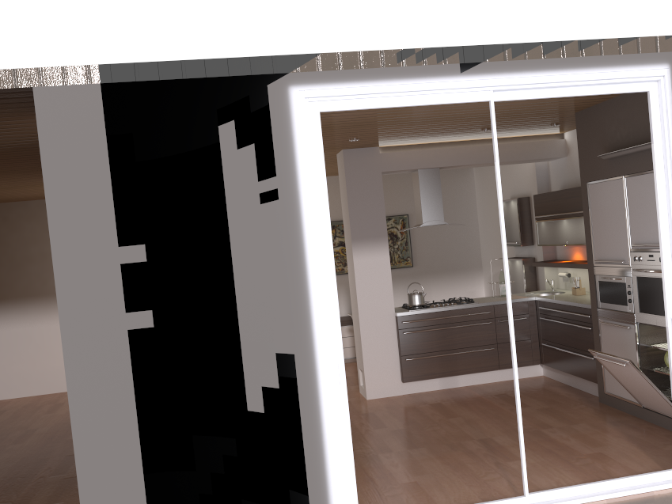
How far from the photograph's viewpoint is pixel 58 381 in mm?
9834

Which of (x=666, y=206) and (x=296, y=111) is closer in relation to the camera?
(x=296, y=111)

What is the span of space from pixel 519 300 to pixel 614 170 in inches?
87.4

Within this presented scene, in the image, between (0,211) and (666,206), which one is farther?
(0,211)

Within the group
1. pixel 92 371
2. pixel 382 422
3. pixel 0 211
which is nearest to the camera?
pixel 92 371

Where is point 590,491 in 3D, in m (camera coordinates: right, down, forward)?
(1.57, 1.49, 4.29)

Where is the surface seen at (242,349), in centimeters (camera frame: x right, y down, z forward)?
(-52, 54, 390)

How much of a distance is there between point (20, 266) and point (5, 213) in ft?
2.47

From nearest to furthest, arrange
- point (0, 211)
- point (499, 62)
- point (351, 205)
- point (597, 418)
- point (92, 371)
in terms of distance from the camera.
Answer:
1. point (92, 371)
2. point (499, 62)
3. point (597, 418)
4. point (351, 205)
5. point (0, 211)

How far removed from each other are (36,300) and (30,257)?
1.96 feet

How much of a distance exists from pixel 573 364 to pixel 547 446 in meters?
1.85

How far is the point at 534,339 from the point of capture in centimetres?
776

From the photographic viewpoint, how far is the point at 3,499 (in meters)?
5.43

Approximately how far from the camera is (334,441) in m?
3.99

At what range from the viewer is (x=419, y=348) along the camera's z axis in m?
7.54

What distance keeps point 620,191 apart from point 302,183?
10.5 ft

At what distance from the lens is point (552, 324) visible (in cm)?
739

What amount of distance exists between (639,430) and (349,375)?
4.13 m

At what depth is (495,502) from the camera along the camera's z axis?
417 centimetres

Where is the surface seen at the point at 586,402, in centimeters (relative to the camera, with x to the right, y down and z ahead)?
(235, 142, 654)

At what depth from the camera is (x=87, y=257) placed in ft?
12.4

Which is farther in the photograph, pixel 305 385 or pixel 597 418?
pixel 597 418

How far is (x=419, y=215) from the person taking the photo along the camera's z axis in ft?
25.6
